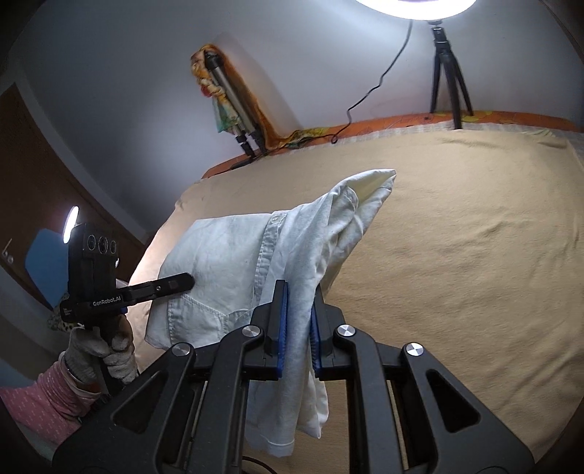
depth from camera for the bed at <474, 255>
Depth: 192 millimeters.
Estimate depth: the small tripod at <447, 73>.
That's 248 millimeters.
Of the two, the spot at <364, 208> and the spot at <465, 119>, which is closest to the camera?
The nearer one is the spot at <364, 208>.
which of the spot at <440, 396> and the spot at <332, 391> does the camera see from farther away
The spot at <332, 391> is deeper.
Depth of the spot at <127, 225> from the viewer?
I'd say 1493 millimeters.
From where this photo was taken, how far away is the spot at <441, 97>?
Roughly 335 millimeters from the viewpoint.
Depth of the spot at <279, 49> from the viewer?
That's 369 millimeters.
